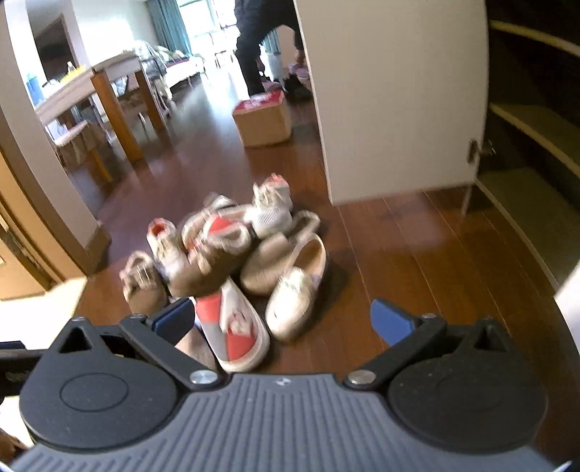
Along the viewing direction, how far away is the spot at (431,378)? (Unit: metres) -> The depth is 0.049 metres.
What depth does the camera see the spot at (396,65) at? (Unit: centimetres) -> It's about 41.3 centimetres away.
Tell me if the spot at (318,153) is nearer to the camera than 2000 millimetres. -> Yes.
